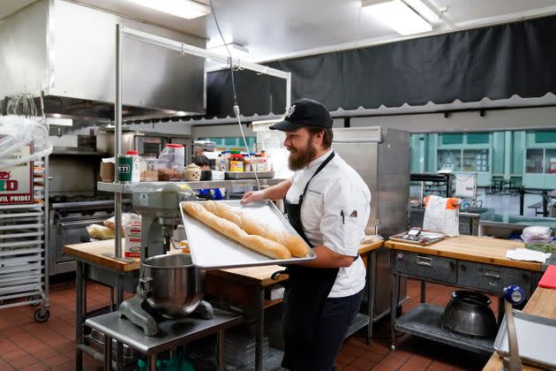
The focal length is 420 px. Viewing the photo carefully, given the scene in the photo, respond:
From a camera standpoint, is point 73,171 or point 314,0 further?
point 73,171

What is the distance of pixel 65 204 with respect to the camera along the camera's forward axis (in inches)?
199

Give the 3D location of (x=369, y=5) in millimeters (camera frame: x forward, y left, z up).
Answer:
(3879, -845, 1661)

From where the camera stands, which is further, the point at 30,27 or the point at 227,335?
the point at 30,27

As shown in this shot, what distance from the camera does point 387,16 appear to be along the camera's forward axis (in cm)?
402

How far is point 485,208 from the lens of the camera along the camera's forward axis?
607cm

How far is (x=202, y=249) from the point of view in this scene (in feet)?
5.46

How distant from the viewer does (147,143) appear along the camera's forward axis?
18.4ft

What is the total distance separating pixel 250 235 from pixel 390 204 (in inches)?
103

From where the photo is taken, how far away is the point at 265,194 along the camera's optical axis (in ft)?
7.89

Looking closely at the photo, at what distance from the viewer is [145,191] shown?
2.22m

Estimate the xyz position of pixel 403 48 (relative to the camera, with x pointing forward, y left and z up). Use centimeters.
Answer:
(427, -128, 140)

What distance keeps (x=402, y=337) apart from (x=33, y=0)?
15.5ft

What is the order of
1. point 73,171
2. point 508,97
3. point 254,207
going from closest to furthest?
1. point 254,207
2. point 508,97
3. point 73,171

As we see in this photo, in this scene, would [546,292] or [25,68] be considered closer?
[546,292]

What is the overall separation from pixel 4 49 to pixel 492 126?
19.2 ft

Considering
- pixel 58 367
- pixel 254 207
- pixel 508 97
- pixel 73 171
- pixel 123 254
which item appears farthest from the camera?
pixel 73 171

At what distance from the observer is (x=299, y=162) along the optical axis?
2.03 meters

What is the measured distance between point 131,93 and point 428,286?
427cm

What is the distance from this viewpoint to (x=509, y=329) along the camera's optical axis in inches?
50.3

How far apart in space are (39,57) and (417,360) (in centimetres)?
440

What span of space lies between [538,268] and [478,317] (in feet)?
2.26

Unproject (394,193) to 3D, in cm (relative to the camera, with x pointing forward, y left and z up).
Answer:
(417, -116, -8)
